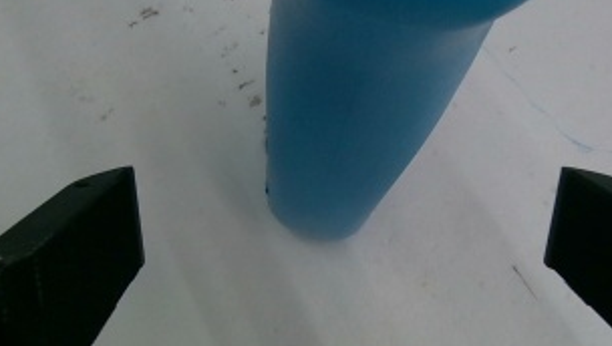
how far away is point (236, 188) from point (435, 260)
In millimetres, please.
89 mm
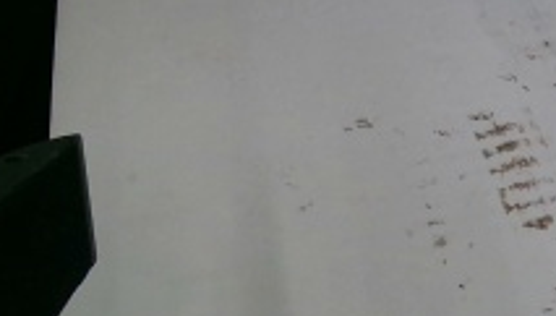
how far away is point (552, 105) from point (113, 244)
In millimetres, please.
250 mm
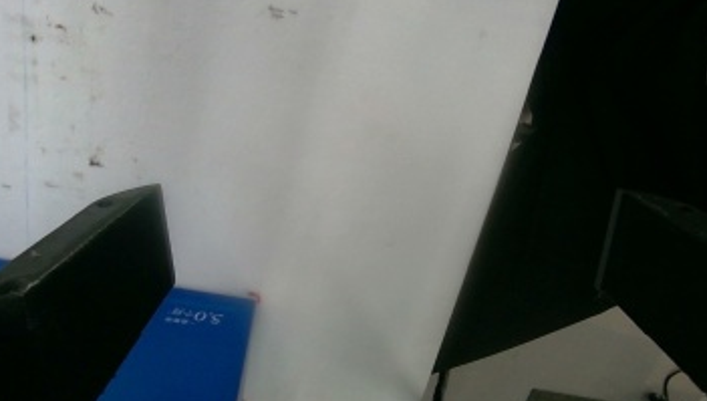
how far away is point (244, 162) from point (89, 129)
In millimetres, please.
94 mm
